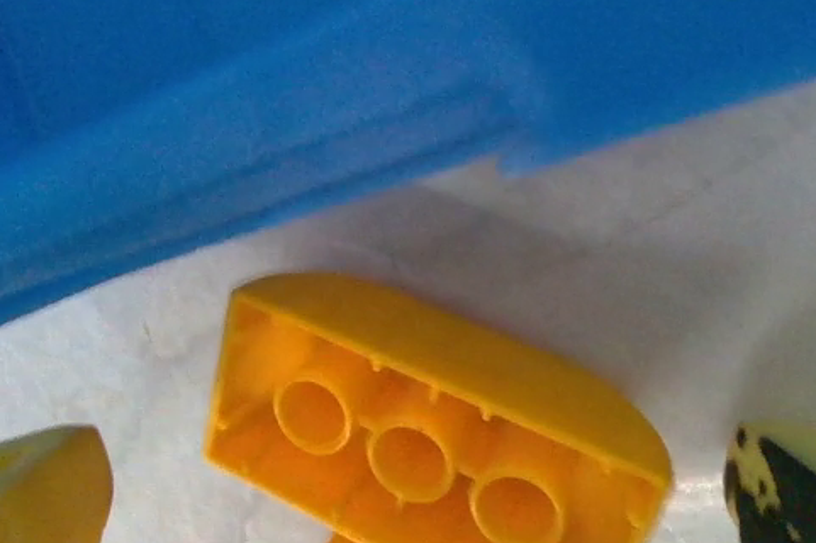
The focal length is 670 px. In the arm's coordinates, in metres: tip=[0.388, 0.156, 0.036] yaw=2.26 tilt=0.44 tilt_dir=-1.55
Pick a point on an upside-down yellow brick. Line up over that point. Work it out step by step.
Upside-down yellow brick: pixel (440, 443)
Where the gripper would land: (420, 453)
Error right in the image: about 0.003 m
Error up in the image: about 0.002 m
Image right, in the arm's axes = (cos(yaw), sin(yaw)) = (cos(2.26), sin(2.26)) = (-0.636, 0.772)
Image up, in the arm's axes = (-sin(yaw), cos(yaw)) = (-0.772, -0.636)
Move = error right * image right + error up * image up = 0.003 * (-0.636, 0.772) + 0.002 * (-0.772, -0.636) = (-0.003, 0.001) m
Target = tip + move = (0.388, 0.156) + (-0.003, 0.001) = (0.385, 0.157) m
Length of the move = sqrt((-0.003)^2 + 0.001^2) = 0.003 m
Lined up before moving (within 0.02 m)? 0.003 < 0.02, so yes
